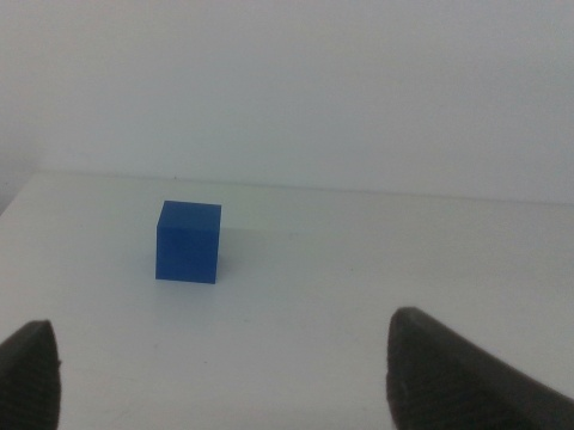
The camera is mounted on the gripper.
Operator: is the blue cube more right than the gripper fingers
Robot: no
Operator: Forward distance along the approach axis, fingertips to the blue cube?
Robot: Approx. 12.4 inches.
